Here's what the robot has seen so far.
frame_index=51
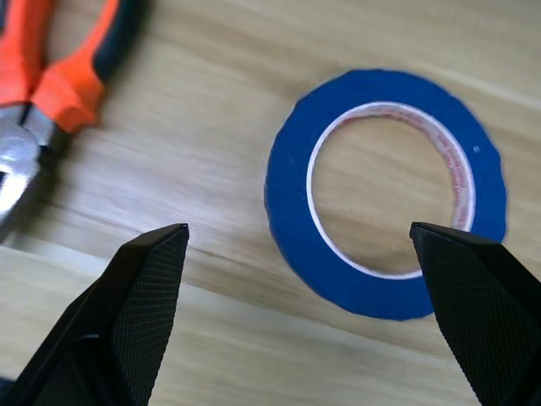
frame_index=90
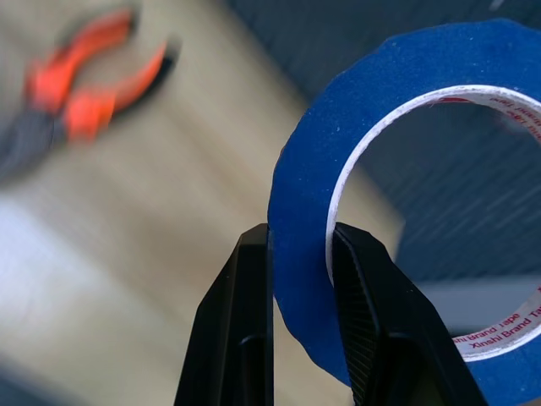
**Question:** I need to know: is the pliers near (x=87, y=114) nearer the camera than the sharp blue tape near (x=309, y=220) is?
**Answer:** no

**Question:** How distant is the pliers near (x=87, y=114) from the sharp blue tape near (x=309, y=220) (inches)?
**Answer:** 7.8 inches

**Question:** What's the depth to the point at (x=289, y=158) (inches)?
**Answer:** 3.9 inches

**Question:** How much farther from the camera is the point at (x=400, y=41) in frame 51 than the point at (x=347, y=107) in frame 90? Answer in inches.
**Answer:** 3.4 inches

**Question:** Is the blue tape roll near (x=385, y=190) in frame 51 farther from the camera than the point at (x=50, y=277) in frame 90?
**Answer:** no

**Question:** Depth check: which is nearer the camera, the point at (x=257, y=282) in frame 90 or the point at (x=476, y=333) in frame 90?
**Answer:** the point at (x=257, y=282) in frame 90

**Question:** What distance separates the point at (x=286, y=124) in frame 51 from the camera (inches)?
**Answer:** 6.2 inches

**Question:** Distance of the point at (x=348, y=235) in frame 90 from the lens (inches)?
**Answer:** 3.6 inches

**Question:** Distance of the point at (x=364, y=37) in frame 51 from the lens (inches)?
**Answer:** 7.2 inches

